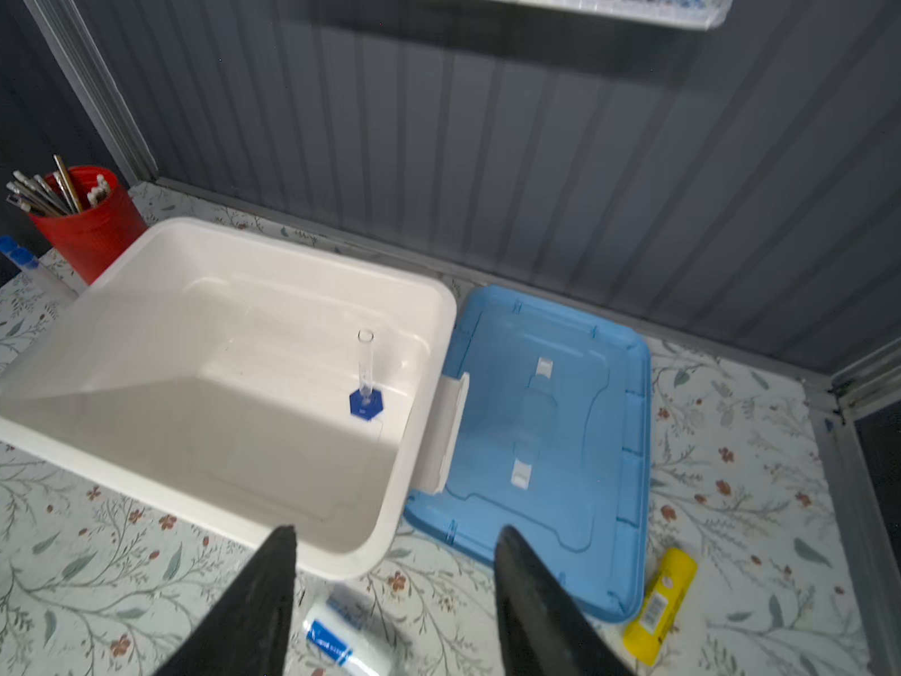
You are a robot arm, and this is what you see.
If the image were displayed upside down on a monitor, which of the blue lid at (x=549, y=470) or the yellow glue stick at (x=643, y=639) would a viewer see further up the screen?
The yellow glue stick

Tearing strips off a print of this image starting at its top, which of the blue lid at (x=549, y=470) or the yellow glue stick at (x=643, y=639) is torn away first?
The blue lid

